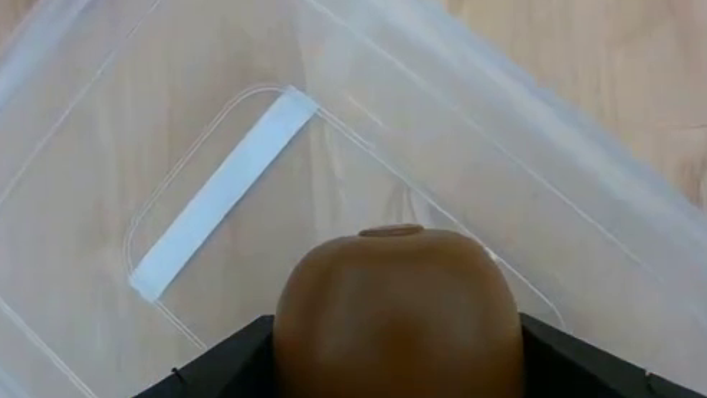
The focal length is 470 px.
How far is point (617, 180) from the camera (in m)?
0.14
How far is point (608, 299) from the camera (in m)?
0.14
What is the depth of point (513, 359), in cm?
8.7
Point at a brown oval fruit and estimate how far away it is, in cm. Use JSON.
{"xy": [400, 345], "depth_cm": 7.9}
